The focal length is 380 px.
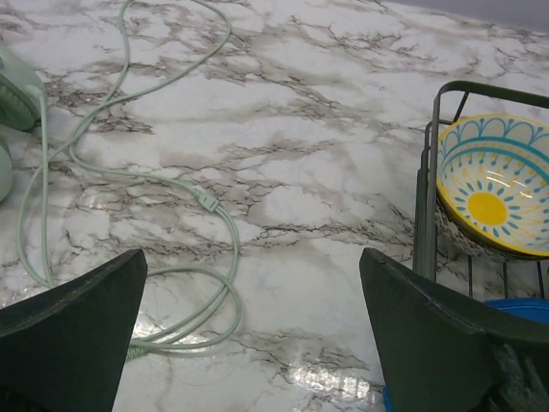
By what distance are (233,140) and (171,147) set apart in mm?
65

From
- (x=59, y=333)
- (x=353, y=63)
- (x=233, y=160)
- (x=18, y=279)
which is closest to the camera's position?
(x=59, y=333)

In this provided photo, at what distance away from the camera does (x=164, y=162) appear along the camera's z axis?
386 millimetres

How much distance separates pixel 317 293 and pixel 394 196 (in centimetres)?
12.9

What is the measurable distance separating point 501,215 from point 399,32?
31.5cm

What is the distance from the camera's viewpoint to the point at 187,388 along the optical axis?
0.28m

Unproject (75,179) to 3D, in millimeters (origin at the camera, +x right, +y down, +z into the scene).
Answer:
(-198, -26, 370)

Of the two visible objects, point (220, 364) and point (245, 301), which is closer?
point (220, 364)

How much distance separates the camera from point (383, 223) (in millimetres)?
363

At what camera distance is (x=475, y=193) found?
320mm

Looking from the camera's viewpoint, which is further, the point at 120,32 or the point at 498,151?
the point at 120,32

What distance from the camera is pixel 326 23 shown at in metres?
0.51

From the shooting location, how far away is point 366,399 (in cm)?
28.7

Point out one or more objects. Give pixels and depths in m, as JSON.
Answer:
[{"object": "patterned bowl", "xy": [501, 183], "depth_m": 0.323}]

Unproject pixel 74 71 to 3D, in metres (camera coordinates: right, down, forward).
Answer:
(-0.239, -0.160, 0.444)

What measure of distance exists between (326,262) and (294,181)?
9.0 cm

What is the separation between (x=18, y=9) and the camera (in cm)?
49.7

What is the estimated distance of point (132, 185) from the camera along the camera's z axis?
1.216ft
